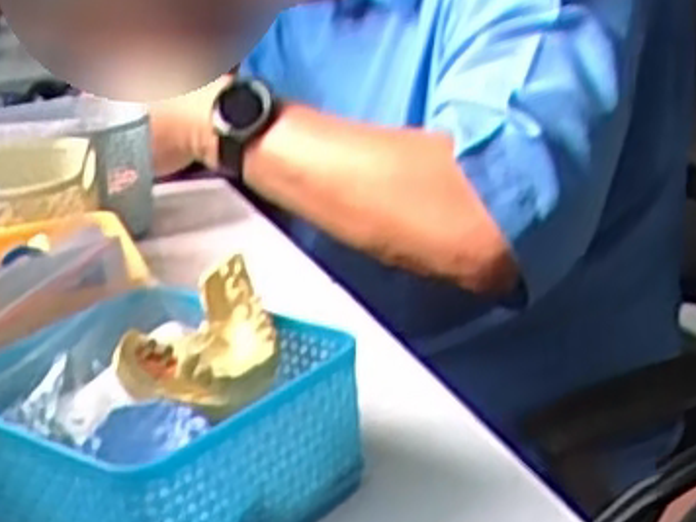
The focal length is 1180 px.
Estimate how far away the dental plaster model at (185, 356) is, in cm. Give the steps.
Opposite edges: (129, 396), (259, 297)
Real span ≈ 6.7 cm
Apparent span = sqrt((259 - 129)^2 + (396 - 297)^2) = 163 px
Depth = focal length * real span / apparent span = 1180 * 6.7 / 163 = 48.5 cm
